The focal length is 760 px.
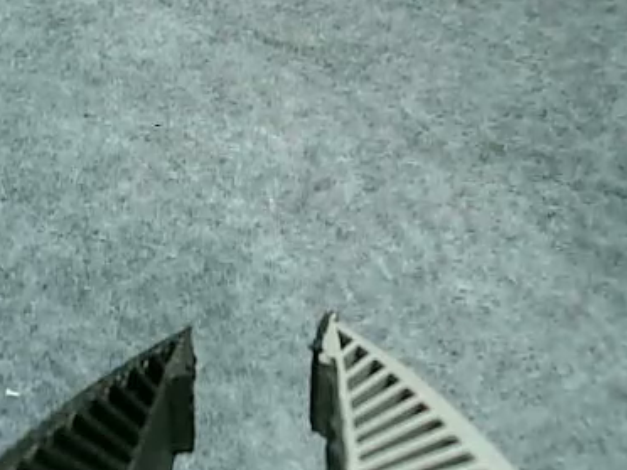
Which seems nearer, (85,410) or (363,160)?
(85,410)

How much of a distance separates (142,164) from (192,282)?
1.45 inches

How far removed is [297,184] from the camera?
7.70 inches

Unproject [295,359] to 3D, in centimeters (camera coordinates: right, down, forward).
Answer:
(-0.4, 2.8, 17.4)

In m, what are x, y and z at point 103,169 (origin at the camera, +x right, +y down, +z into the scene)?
(-0.055, -0.017, 0.194)

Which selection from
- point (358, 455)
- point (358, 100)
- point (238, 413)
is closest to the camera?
point (358, 455)

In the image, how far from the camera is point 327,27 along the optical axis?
22.0 cm

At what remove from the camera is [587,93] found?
8.47 inches

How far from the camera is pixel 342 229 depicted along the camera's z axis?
0.624 ft

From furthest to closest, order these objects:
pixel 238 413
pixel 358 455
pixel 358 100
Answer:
pixel 358 100 > pixel 238 413 > pixel 358 455

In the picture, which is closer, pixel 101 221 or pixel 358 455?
pixel 358 455

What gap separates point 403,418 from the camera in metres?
0.100

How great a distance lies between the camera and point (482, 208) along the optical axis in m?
0.196

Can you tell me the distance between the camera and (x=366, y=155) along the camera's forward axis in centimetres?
20.1

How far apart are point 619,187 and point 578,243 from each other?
0.067ft

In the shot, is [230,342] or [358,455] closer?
[358,455]

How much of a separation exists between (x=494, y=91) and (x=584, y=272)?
0.181ft

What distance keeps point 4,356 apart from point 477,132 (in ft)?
0.434

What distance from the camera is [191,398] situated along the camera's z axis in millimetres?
128

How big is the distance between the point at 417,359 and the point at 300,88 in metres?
0.081

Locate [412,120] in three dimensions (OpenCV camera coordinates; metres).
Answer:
(0.026, -0.031, 0.207)

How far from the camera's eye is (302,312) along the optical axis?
179 millimetres

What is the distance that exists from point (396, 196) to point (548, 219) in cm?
3.7
